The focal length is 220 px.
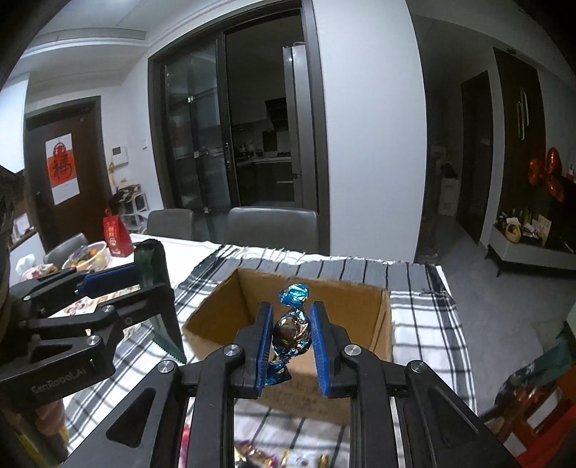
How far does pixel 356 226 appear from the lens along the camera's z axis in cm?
137.8

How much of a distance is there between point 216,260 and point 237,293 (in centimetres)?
36.8

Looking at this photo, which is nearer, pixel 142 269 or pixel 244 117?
pixel 142 269

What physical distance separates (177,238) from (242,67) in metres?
3.568

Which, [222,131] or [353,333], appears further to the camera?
[222,131]

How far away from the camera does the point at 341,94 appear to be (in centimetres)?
101.9

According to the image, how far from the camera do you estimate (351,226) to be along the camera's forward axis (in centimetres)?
139.0

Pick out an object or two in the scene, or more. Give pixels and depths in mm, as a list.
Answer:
- blue foil candy (291, 324): 110 mm

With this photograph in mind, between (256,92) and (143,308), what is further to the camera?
(256,92)

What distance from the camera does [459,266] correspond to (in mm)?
1660

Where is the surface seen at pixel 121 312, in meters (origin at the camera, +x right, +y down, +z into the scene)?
(-0.090, 0.034, 0.089)

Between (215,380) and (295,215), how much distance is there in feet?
2.259

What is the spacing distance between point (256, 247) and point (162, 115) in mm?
1798

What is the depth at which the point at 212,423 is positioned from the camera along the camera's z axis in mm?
44

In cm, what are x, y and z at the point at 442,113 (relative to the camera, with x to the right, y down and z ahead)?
(231.8, -206.2, 235.4)

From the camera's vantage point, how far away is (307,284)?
30.8cm

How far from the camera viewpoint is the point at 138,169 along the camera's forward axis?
177.6cm

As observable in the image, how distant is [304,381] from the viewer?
0.181 meters
